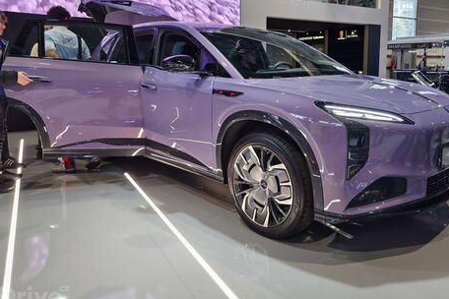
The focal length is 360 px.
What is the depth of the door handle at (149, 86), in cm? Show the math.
Edges: (140, 84), (157, 88)
Physical size ≈ 15.6 cm
Apparent size = √((157 − 140)² + (88 − 84)²) = 17 px
Distance = focal length × physical size ÷ apparent size = 360 × 15.6 ÷ 17 = 330.4 cm
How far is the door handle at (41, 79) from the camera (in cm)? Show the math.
Edges: (29, 77), (51, 80)
Physical size ≈ 19.9 cm
Apparent size = √((51 − 29)² + (80 − 77)²) = 22 px
Distance = focal length × physical size ÷ apparent size = 360 × 19.9 ÷ 22 = 325.6 cm
